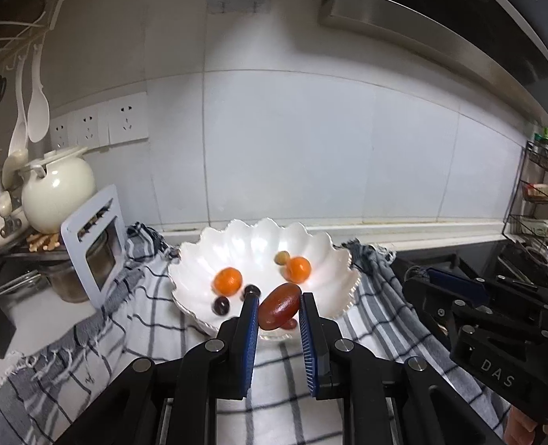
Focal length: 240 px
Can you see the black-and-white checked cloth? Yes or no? Yes.
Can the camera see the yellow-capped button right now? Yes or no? No.
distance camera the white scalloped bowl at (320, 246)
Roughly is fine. Around 17 in.
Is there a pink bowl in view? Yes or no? No.
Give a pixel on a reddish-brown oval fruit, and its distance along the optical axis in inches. (280, 305), 4 in
